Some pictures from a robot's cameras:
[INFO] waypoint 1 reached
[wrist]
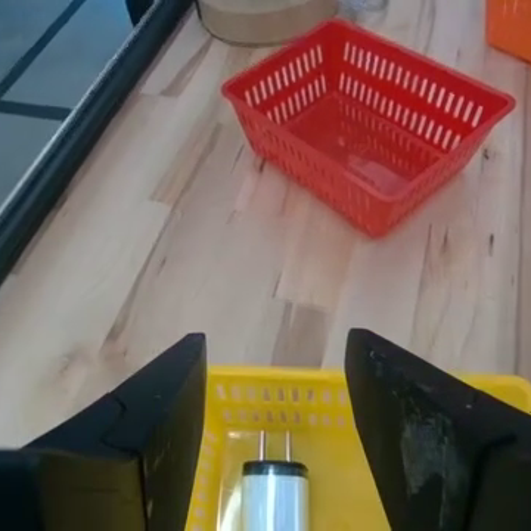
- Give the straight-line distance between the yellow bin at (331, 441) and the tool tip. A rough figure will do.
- approximately 15 cm
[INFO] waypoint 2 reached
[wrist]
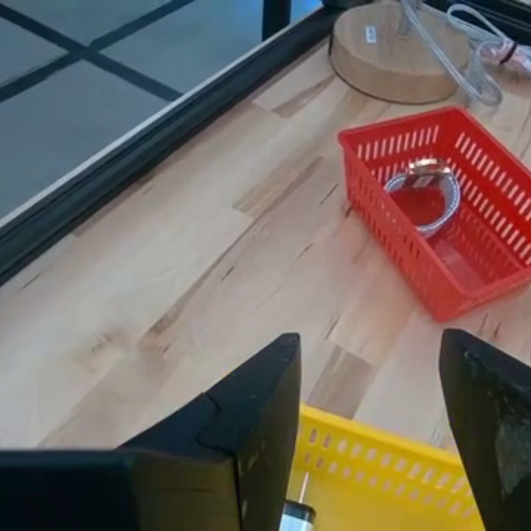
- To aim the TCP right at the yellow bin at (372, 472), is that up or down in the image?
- down
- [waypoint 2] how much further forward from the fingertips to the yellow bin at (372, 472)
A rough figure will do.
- approximately 9 cm
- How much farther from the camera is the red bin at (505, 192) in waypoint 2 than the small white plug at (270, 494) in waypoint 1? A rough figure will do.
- 15 cm
